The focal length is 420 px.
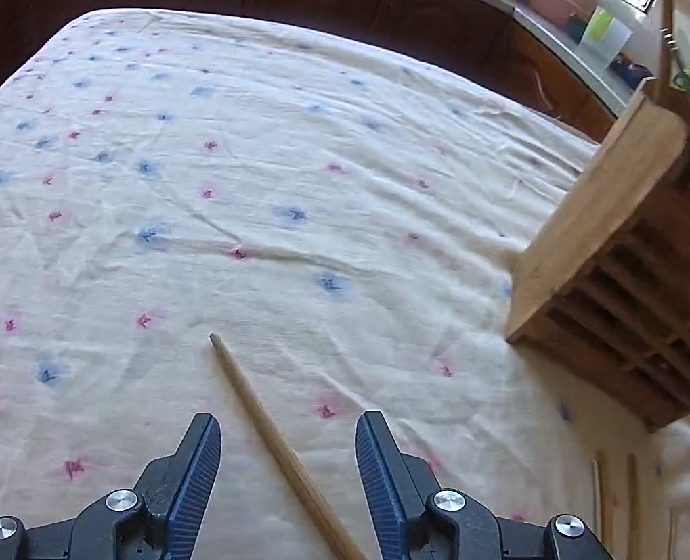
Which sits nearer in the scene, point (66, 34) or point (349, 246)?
point (349, 246)

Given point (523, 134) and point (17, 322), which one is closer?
point (17, 322)

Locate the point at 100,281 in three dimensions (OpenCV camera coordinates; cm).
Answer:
(-9.6, -0.1, 14.6)

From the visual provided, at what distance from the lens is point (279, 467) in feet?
0.423

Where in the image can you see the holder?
(644, 279)

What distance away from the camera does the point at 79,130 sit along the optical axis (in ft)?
0.636

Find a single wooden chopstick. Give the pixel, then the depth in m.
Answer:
(299, 482), 0.128 m

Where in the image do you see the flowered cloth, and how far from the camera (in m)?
(170, 178), 0.191 m

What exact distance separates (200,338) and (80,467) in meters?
0.065

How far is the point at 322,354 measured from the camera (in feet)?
0.529

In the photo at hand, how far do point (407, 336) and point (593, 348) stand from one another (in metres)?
0.101

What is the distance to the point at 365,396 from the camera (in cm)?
15.6

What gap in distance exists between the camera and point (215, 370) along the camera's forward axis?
0.142 metres

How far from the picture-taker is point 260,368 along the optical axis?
14.9 centimetres

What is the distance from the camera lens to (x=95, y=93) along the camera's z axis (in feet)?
0.717

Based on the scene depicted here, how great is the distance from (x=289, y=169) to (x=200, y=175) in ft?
0.159

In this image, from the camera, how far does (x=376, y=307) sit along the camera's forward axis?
0.602ft

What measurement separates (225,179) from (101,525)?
0.569 ft

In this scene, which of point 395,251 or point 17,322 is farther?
point 395,251

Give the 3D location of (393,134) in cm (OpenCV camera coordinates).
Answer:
(3.5, -10.1, 28.0)
